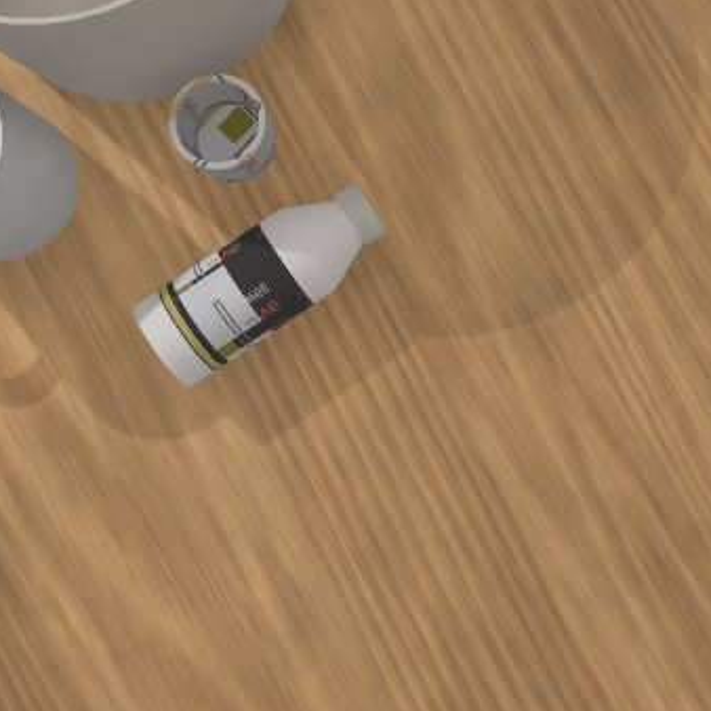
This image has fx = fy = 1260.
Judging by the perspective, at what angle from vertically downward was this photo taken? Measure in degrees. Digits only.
6
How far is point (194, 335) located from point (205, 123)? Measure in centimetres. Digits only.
12.3
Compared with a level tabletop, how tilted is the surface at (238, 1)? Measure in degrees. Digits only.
88
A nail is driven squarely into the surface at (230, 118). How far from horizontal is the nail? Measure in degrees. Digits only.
89
